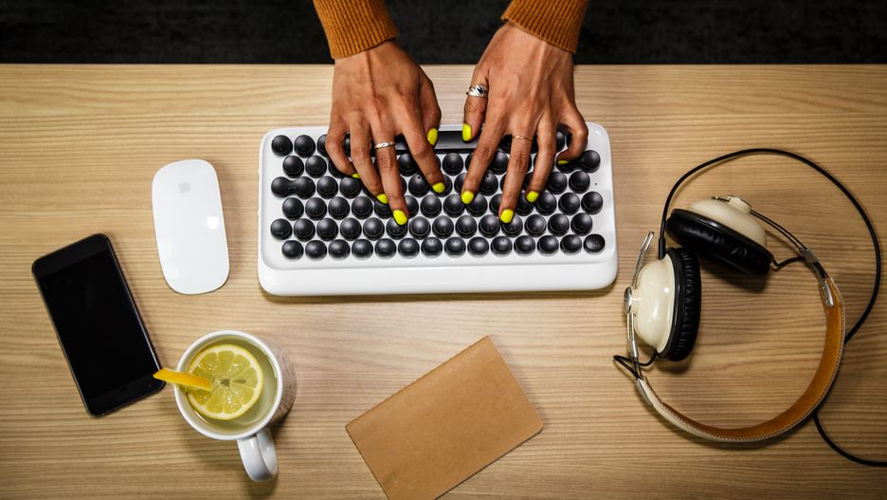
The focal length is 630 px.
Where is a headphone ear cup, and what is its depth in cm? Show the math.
Location: (684, 305)
Opposite edges: (680, 360), (687, 250)
Size in the image = √((687 − 680)² + (360 − 250)²) = 110 px
Real size ≈ 8.2 cm
Depth = focal length × real size / size in the image = 630 × 8.2 / 110 = 47.0 cm
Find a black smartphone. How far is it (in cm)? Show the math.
Location: (98, 324)
Opposite edges: (67, 246), (128, 403)
Size in the image = √((128 − 67)² + (403 − 246)²) = 168 px
Real size ≈ 13.9 cm
Depth = focal length × real size / size in the image = 630 × 13.9 / 168 = 52.1 cm
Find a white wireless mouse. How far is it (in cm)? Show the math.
Location: (190, 227)
Opposite edges: (182, 160), (198, 292)
Size in the image = √((198 − 182)² + (292 − 160)²) = 133 px
Real size ≈ 11.1 cm
Depth = focal length × real size / size in the image = 630 × 11.1 / 133 = 52.6 cm
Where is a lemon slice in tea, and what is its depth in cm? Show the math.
Location: (226, 381)
Opposite edges: (216, 418), (236, 345)
Size in the image = √((236 − 216)² + (418 − 345)²) = 76 px
Real size ≈ 5.7 cm
Depth = focal length × real size / size in the image = 630 × 5.7 / 76 = 47.2 cm
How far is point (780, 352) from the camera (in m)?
0.522
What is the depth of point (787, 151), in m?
0.547
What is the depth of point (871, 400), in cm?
51.6
